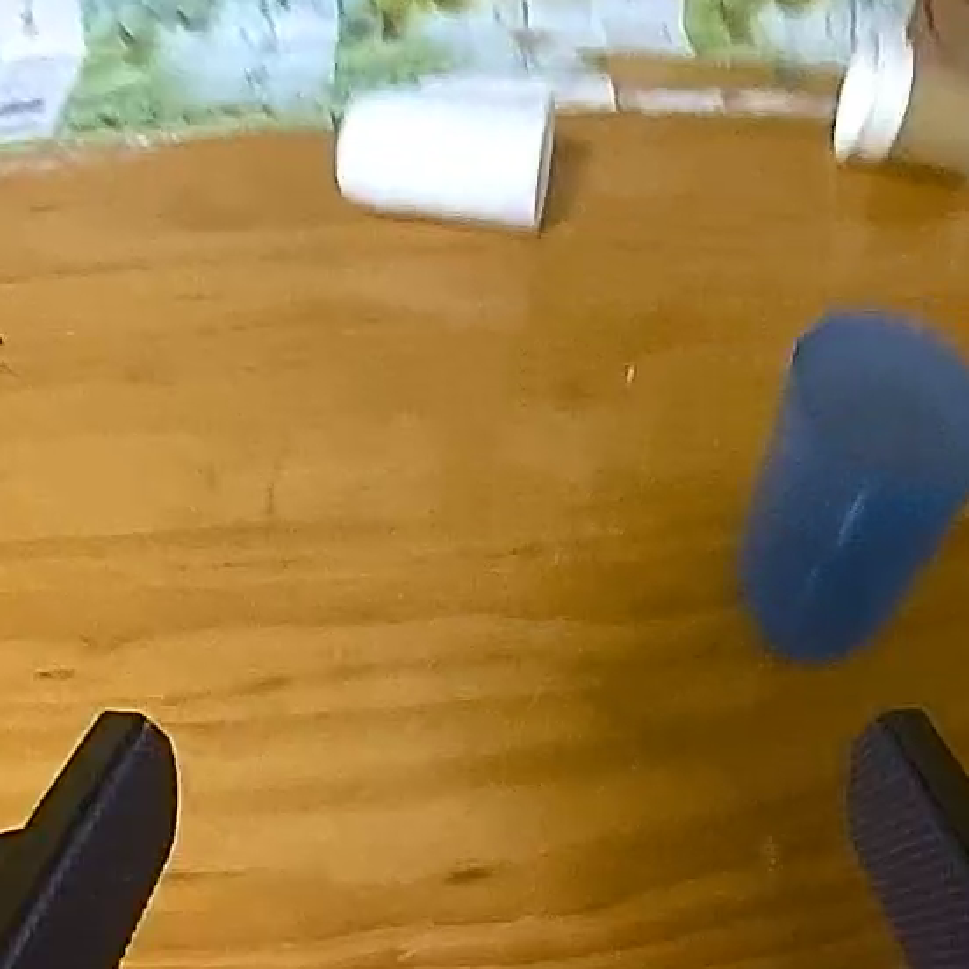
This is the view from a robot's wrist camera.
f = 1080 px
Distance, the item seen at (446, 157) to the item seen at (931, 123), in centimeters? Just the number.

24.7

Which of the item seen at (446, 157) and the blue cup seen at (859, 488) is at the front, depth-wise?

blue cup

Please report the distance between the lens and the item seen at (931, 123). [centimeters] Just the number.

49.5

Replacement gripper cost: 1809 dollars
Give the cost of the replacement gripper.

1809 dollars

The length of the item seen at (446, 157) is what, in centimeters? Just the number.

9.4

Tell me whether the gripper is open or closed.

Open

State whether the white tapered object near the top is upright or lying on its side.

It is lying on its side.

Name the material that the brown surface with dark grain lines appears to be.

Wood

